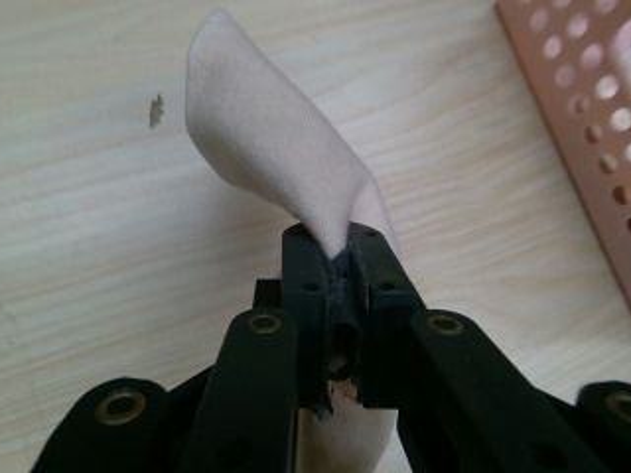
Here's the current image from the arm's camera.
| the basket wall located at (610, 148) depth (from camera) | 19.2 centimetres |
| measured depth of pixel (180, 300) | 17.5 centimetres |
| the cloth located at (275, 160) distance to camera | 10.5 centimetres |
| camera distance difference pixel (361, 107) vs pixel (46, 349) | 4.5 centimetres |
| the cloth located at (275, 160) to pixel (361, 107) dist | 11.6 centimetres |
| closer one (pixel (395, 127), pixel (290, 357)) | pixel (290, 357) |
